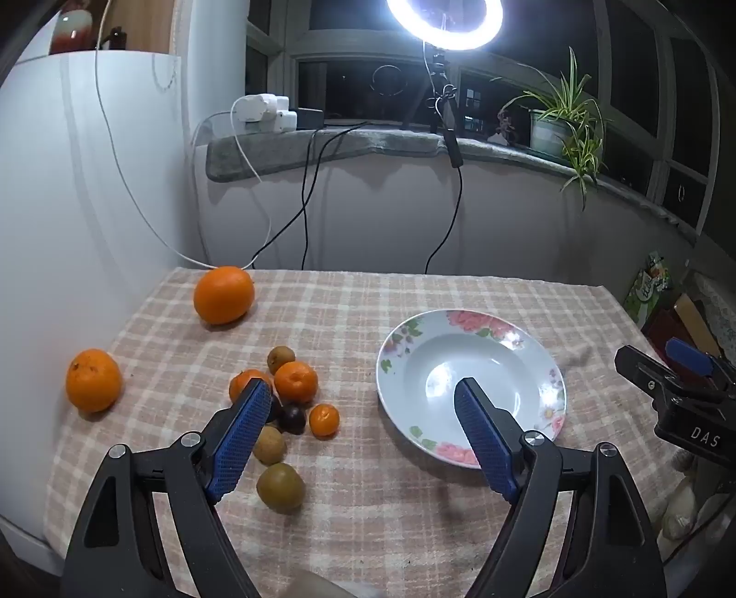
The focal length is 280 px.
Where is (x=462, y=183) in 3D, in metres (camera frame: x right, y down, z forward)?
(0.185, -0.227, 0.466)

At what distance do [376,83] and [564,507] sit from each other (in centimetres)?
156.2

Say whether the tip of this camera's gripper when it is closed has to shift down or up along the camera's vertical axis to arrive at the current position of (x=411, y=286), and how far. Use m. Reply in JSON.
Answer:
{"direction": "up", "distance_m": 0.062}

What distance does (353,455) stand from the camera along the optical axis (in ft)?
0.647

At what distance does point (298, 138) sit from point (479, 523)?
1.807ft

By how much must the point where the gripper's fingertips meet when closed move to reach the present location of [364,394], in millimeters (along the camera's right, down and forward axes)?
(1, 45, 117)

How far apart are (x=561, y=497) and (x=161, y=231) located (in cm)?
62.8

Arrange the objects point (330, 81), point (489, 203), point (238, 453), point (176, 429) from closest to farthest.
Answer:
point (238, 453)
point (176, 429)
point (489, 203)
point (330, 81)

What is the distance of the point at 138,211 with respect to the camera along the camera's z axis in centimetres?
31.4

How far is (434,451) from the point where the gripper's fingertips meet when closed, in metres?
0.089

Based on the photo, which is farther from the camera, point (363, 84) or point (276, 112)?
point (363, 84)

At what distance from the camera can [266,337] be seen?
298 millimetres

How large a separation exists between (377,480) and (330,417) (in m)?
0.061

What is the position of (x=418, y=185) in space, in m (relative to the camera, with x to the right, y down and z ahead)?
(0.101, -0.218, 0.472)

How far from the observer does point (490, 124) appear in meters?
0.947

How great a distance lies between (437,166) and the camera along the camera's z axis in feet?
1.471

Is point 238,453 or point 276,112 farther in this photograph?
point 276,112

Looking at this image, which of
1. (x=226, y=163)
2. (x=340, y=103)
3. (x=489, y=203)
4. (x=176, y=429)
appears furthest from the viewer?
(x=340, y=103)

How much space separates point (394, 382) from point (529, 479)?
0.582ft

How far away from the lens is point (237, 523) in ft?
0.465

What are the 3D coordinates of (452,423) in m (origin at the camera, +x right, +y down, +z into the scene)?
(0.075, 0.099, 0.216)

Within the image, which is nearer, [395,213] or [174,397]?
[174,397]

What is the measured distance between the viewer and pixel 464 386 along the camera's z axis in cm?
10.3

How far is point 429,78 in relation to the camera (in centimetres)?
42.4

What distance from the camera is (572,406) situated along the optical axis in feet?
0.729

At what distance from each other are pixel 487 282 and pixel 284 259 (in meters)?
0.392

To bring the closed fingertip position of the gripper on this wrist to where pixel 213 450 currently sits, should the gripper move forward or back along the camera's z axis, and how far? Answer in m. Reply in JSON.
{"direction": "back", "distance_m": 0.066}
